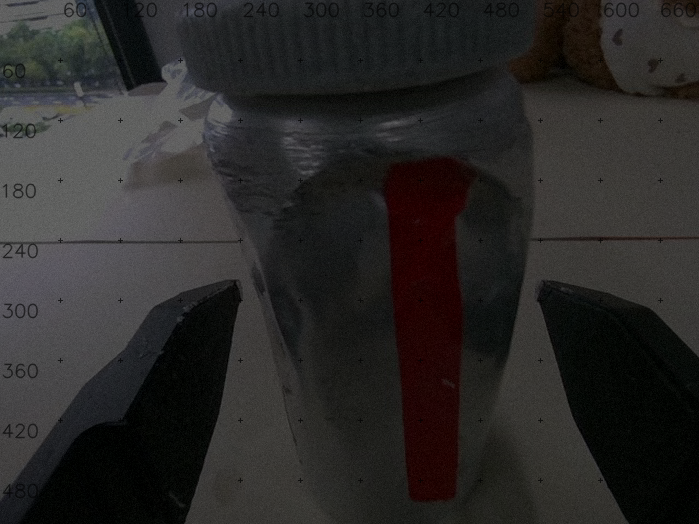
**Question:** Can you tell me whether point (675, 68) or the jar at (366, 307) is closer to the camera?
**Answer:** The jar at (366, 307)

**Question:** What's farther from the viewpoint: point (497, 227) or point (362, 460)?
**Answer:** Point (362, 460)

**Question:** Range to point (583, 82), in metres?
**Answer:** Roughly 0.395m

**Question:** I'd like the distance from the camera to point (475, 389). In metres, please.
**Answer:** Roughly 0.081m

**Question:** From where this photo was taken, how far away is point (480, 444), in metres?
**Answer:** Roughly 0.093m

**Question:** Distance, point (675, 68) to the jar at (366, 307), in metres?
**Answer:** Roughly 0.386m

